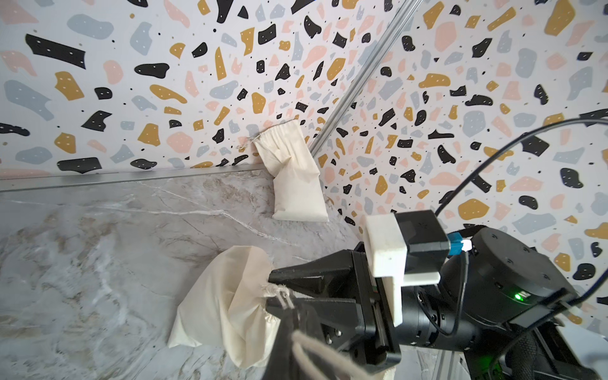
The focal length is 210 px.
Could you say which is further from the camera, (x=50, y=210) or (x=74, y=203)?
(x=74, y=203)

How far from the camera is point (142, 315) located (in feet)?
1.041

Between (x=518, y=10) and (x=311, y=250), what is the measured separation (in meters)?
0.707

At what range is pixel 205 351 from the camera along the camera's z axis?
1.083 ft

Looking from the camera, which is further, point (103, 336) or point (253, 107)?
point (253, 107)

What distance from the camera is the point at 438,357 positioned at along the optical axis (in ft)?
1.903

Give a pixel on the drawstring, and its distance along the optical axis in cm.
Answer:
[324, 352], 6.6 cm

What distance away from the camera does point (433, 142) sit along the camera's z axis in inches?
24.48

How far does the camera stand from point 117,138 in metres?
0.390

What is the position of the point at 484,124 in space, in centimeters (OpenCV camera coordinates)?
(47.4, -17.7, 54.8)

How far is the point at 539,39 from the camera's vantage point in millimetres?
469

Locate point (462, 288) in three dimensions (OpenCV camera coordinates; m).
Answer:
(0.130, 0.068, 0.170)

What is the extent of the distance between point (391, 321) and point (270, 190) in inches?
19.94

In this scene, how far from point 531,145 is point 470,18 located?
0.327m

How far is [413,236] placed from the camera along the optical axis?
0.429ft

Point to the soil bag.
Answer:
(224,296)

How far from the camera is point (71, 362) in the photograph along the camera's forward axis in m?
0.257

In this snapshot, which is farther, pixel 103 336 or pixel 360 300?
pixel 103 336

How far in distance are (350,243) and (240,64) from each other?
0.542 m
